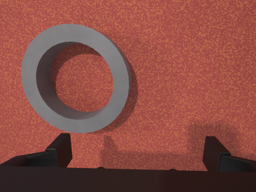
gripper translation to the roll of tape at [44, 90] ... 0.097 m to the left; 0.036 m up; 0.048 m forward
